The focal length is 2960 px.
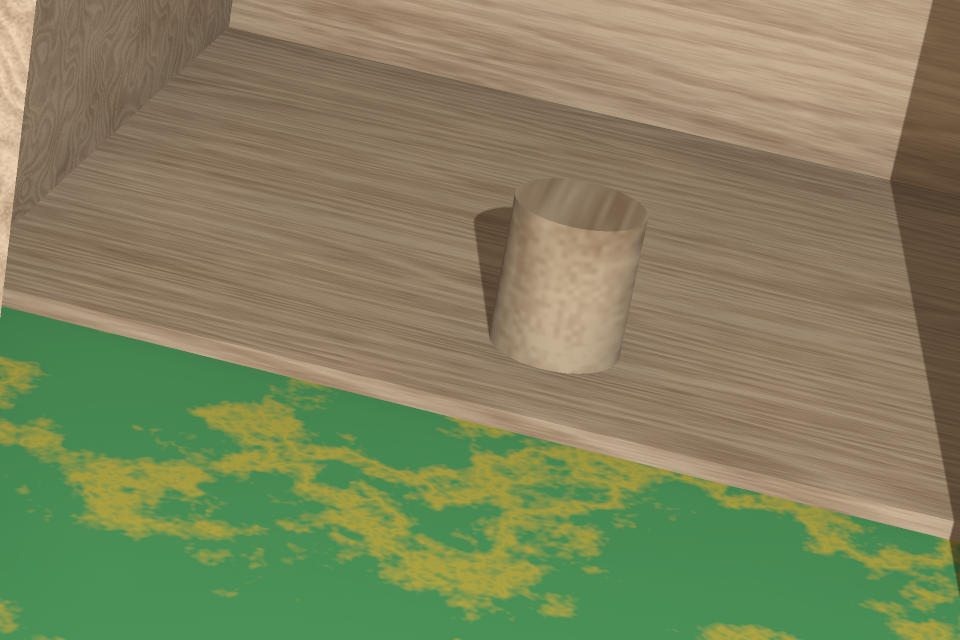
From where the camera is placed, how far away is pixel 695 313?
38.08 inches

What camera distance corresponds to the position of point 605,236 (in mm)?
889

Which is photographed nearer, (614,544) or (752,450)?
(614,544)

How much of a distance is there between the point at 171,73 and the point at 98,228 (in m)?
0.152

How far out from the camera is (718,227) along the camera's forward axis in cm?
104.4

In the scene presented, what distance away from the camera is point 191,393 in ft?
2.828

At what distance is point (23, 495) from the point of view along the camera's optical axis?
78.7 cm

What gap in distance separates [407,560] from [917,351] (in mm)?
248

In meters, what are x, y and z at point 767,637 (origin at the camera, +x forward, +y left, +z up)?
(0.784, -0.076, -0.084)

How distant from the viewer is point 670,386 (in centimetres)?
91.0

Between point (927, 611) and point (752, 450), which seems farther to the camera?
point (752, 450)

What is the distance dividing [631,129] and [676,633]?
38.0 centimetres

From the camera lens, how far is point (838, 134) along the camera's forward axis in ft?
3.673

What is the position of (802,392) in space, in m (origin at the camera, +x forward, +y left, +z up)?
(0.923, -0.100, -0.023)

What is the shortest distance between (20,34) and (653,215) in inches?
16.61

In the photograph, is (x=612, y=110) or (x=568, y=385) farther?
(x=612, y=110)

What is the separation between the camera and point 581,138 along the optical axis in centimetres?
110.6
